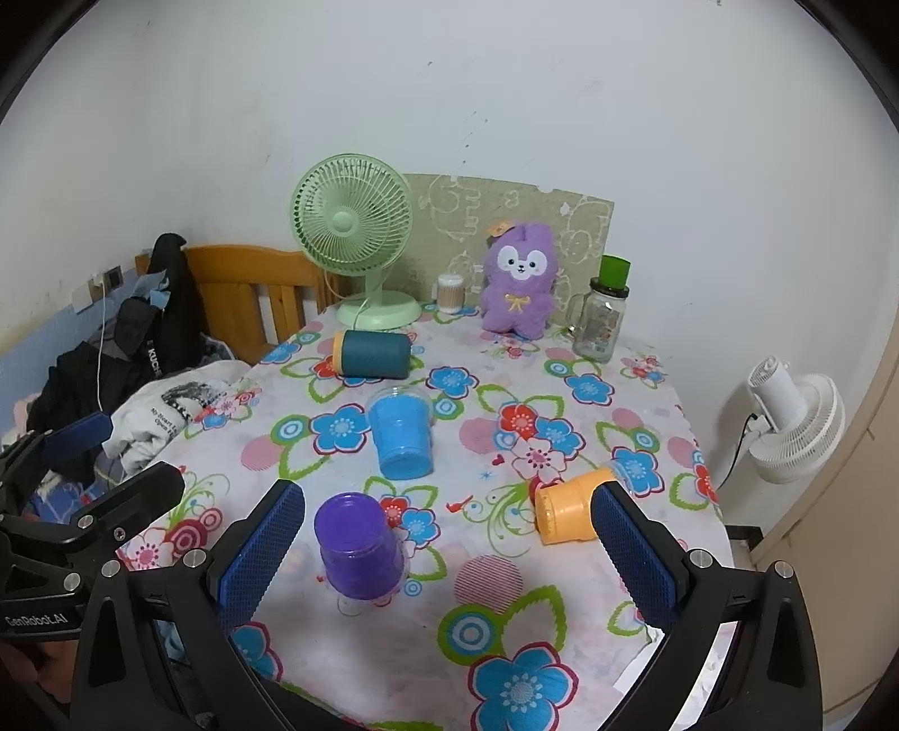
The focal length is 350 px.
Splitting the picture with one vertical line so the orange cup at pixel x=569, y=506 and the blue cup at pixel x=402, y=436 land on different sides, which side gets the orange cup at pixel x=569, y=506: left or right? Right.
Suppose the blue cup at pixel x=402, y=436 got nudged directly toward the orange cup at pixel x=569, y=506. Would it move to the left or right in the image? Right.
